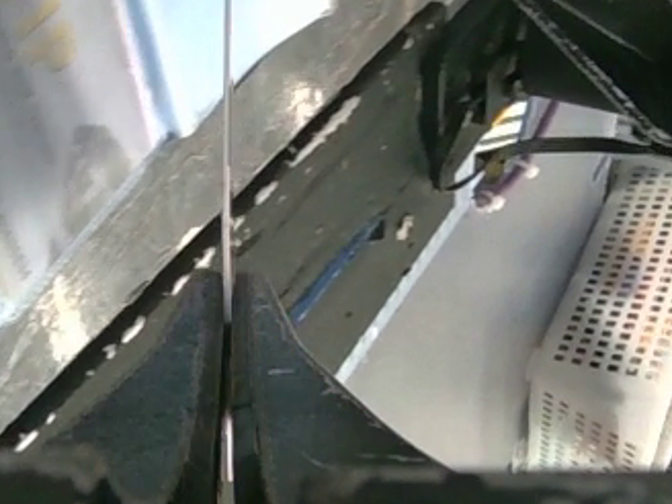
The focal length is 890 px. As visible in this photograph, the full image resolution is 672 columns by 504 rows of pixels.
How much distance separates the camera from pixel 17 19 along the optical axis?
0.150m

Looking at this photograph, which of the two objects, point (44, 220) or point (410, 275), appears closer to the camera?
point (44, 220)

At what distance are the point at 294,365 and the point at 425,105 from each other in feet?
0.924

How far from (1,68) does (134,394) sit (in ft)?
0.274

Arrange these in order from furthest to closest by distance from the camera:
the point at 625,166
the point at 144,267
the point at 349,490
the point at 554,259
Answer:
the point at 625,166
the point at 554,259
the point at 144,267
the point at 349,490

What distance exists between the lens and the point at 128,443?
0.263 ft

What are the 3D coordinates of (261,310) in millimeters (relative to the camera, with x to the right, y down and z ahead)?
(-11, 8, 123)

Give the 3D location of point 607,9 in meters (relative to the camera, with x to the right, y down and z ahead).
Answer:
(0.057, -0.052, 0.192)

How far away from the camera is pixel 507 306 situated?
2.044 ft

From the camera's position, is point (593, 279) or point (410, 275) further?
point (593, 279)

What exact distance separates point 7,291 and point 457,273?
34.6cm

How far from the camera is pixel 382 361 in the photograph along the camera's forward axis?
1.385 feet

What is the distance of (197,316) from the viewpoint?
0.119 meters

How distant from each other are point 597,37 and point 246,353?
0.421 ft

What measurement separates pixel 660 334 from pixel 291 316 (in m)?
0.479

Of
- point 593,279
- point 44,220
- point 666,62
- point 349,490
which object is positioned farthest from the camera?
point 593,279

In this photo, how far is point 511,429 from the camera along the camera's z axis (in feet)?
2.481

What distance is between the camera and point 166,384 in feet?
0.313

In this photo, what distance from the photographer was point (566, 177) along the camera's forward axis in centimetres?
67.2

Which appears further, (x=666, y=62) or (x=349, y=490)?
(x=666, y=62)

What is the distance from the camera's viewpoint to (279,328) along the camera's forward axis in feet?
0.383

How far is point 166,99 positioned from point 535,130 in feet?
1.142

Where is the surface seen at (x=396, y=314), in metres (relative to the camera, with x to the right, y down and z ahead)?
(0.027, 0.028, 0.422)
